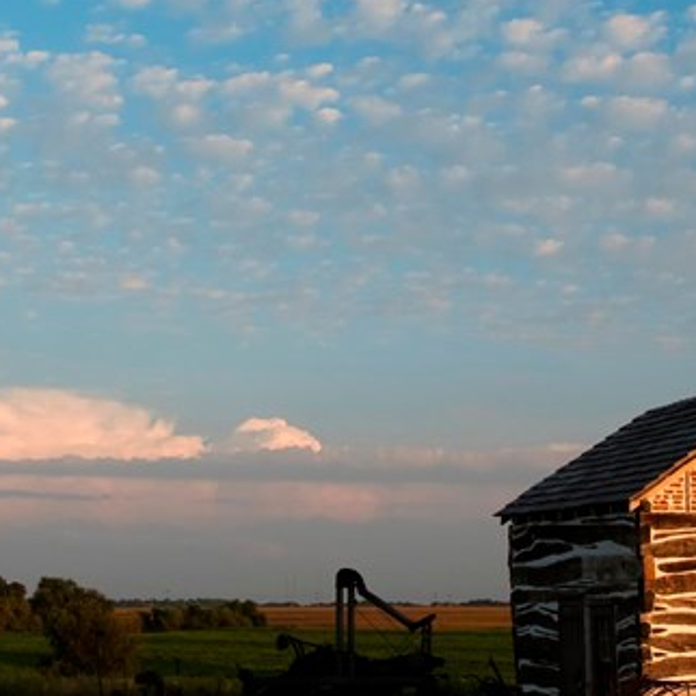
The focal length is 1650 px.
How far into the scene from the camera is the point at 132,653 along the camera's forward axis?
2128 inches

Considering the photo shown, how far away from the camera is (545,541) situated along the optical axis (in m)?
26.8

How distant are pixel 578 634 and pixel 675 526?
274 cm

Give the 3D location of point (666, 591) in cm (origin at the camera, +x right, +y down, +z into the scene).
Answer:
(458, 349, 2369)

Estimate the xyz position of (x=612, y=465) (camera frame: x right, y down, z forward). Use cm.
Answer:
(426, 190, 2648)

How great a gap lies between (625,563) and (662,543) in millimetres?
698

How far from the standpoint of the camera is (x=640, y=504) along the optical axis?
23.7m

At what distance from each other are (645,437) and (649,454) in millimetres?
1854

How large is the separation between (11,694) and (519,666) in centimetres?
1400

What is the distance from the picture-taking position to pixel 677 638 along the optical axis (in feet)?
77.6

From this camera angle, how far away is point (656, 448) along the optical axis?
84.1 feet

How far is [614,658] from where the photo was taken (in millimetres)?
24450

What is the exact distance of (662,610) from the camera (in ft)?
77.4

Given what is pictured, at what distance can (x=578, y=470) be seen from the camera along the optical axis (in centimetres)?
2788

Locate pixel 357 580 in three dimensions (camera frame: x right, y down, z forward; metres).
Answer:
(0.20, 4.63, 33.15)

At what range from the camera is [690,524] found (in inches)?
944
